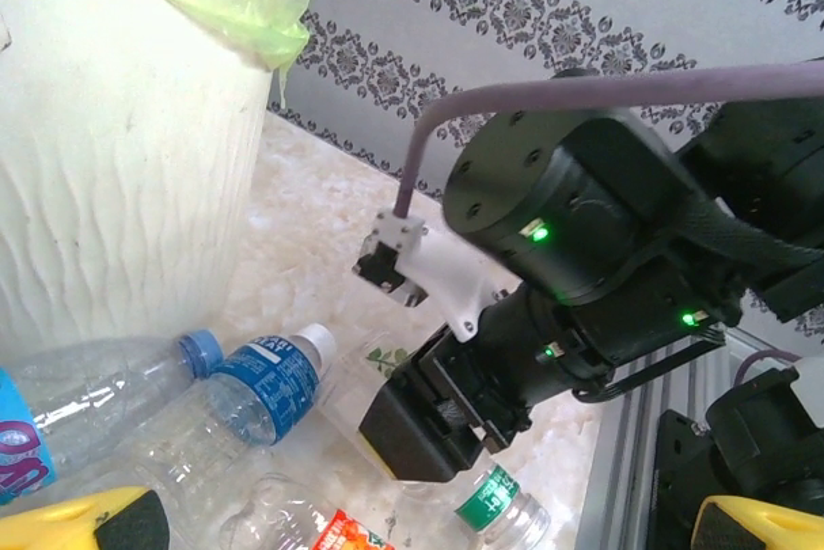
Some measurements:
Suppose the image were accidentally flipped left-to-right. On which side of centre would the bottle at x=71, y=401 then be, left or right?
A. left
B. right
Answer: B
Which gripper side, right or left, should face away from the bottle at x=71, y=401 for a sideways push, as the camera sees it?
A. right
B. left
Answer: A
